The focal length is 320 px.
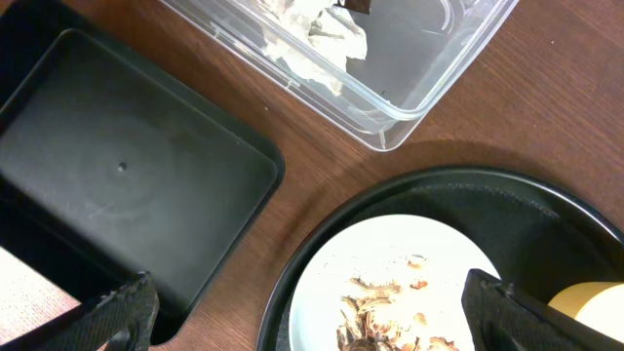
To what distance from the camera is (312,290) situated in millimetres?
275

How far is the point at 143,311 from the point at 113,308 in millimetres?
14

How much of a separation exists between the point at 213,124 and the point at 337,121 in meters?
0.117

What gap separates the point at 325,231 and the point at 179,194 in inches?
5.43

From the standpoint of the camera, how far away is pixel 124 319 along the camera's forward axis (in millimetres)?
79

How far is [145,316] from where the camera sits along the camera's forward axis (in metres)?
0.089

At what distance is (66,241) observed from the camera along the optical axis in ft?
0.940

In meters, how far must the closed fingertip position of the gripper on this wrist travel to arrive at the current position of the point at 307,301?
0.194

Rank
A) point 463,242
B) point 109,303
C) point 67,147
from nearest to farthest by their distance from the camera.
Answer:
point 109,303
point 463,242
point 67,147

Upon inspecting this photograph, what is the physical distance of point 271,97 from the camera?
0.303 metres

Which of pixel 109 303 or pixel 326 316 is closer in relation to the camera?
pixel 109 303

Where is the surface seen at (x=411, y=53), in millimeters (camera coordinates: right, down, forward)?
(96, -120, 307)

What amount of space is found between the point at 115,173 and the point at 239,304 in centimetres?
16.7

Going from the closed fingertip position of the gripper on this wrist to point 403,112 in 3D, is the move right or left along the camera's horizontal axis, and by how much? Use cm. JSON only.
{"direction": "right", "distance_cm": 5.7}

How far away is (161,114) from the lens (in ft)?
0.978

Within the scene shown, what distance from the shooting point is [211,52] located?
306mm

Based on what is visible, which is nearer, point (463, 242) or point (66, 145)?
point (463, 242)

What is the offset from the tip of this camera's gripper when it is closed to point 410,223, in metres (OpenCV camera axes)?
(0.086, 0.007, 0.181)

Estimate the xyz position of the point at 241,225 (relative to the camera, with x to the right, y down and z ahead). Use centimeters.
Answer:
(-6.6, 4.5, 29.0)

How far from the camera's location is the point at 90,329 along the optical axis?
6.7 centimetres

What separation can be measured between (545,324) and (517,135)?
0.963 ft

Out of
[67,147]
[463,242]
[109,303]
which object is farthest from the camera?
[67,147]

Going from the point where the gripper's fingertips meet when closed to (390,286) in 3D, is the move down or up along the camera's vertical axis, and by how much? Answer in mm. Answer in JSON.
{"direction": "down", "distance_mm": 62}

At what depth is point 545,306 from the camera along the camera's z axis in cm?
6.9

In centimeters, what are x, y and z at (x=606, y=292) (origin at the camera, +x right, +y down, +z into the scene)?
(22.6, 8.9, 24.1)

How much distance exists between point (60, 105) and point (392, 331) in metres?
0.368
